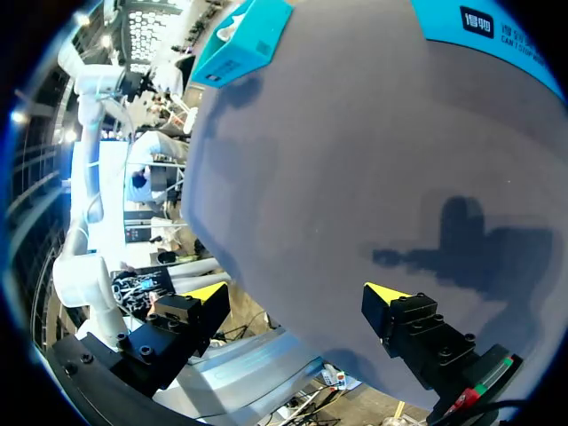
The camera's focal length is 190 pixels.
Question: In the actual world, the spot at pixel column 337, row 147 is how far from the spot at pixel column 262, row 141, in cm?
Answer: Approx. 20.3 cm.

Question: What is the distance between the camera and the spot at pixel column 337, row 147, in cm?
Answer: Approx. 28.3 cm.

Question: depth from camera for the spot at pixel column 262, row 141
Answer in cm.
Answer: Approx. 40.7 cm.

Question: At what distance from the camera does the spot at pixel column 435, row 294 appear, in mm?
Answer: Approx. 188 mm.

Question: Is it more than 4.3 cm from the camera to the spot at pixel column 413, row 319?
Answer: Yes.

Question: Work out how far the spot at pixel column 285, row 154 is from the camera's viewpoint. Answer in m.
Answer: Approx. 0.359 m.

